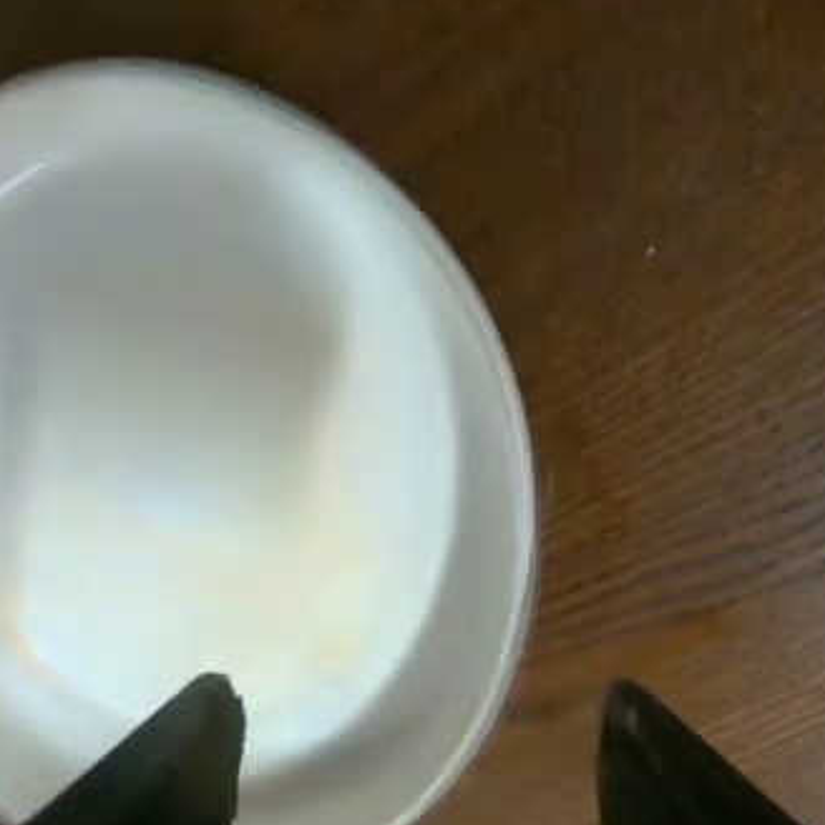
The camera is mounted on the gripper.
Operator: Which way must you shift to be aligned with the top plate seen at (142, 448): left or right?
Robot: left
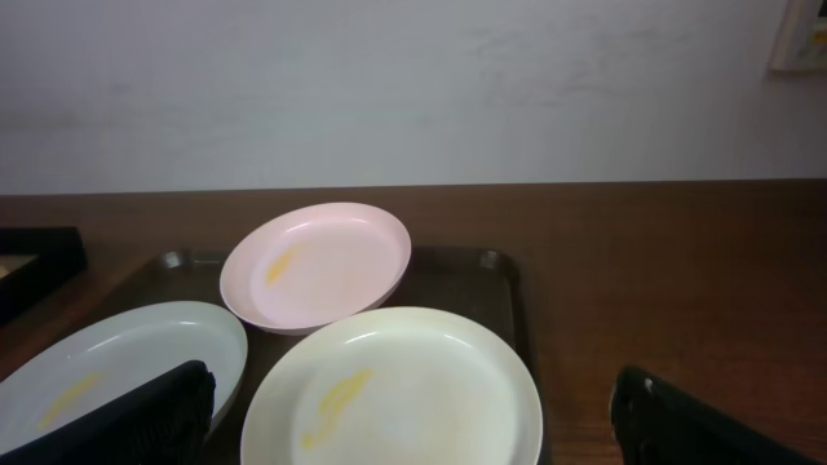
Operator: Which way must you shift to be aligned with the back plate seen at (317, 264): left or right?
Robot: left
